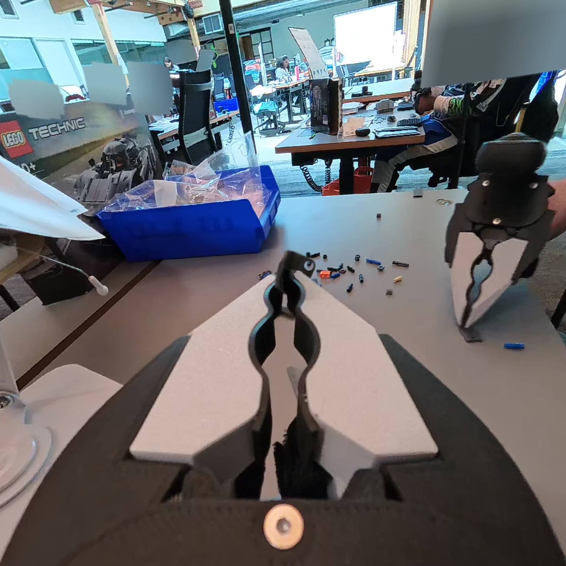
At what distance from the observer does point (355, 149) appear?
67.49 inches

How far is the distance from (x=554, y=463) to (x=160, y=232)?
588 millimetres

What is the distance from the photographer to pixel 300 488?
0.758 feet

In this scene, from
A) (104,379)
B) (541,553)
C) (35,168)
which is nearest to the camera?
(541,553)

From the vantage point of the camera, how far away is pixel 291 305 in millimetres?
127

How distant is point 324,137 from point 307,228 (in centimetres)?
140.9

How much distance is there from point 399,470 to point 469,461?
0.046 feet

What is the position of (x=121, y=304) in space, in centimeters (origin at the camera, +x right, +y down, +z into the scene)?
(-25.3, 3.6, 49.7)

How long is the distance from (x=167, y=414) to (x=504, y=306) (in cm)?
41.7

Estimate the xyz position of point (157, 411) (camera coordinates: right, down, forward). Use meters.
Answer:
(-0.029, 0.029, 0.070)

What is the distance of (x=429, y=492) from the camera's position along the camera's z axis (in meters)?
0.054

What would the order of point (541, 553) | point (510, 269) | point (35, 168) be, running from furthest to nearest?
point (35, 168)
point (510, 269)
point (541, 553)

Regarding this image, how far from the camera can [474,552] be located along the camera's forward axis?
4.3 cm

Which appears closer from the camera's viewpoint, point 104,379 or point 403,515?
point 403,515

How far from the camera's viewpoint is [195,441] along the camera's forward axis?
0.208 ft

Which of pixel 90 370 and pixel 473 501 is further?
pixel 90 370

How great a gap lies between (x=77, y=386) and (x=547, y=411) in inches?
18.32

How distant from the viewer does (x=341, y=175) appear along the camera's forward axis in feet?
6.002

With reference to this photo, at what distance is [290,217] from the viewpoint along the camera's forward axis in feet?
2.315

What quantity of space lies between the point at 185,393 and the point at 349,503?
0.143 feet

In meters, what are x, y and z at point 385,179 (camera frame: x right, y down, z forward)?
(0.636, -0.634, 2.034)

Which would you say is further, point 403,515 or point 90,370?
point 90,370

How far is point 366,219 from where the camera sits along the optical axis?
2.089ft
